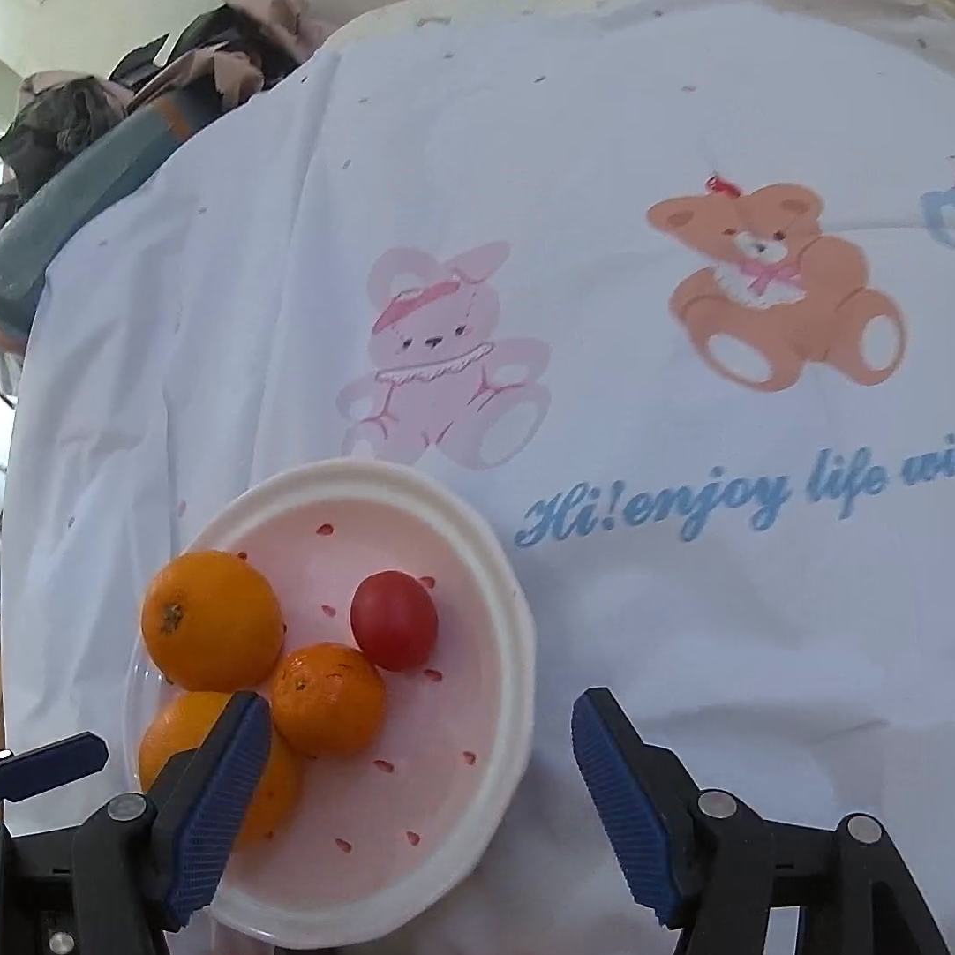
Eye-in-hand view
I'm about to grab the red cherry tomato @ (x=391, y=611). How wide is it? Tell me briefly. Probably around 0.032 metres.
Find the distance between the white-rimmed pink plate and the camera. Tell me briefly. It's 0.184 metres away.
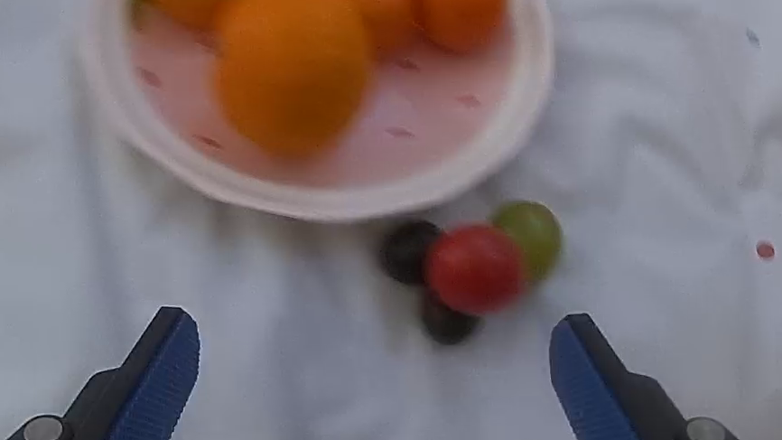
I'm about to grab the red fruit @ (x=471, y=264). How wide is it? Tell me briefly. Probably around 0.033 metres.
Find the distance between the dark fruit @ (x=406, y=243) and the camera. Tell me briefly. It's 0.195 metres away.
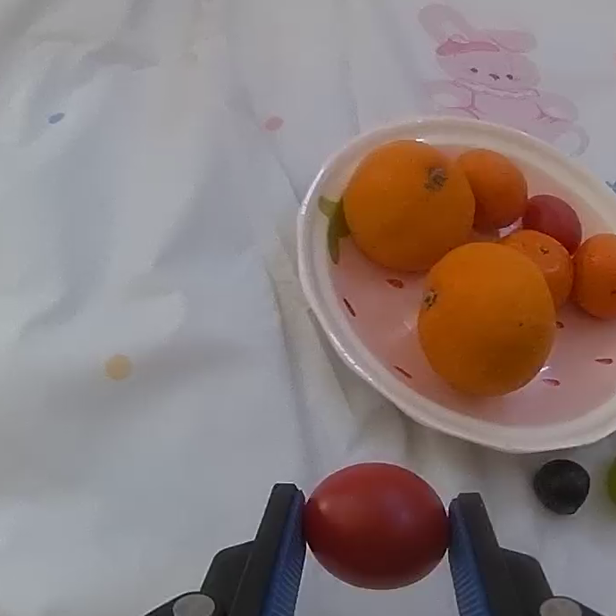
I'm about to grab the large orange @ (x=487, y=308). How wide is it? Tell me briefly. Probably around 0.056 metres.
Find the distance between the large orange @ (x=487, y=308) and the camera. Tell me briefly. It's 0.209 metres away.
